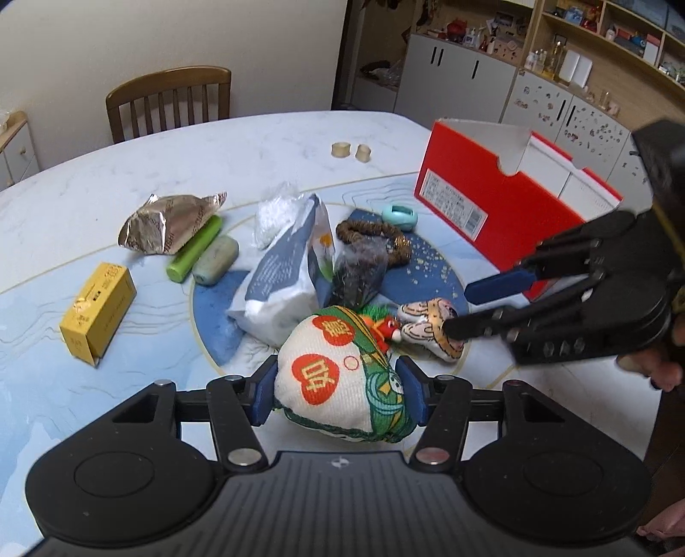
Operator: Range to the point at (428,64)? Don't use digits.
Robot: two thousand one millimetres
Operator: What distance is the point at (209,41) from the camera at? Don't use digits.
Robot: eight hundred thirty-two millimetres
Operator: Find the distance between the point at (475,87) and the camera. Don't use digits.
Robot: one thousand seven hundred eighty-three millimetres
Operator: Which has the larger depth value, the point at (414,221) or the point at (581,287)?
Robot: the point at (414,221)
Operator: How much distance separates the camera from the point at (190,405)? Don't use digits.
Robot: eighty-seven millimetres
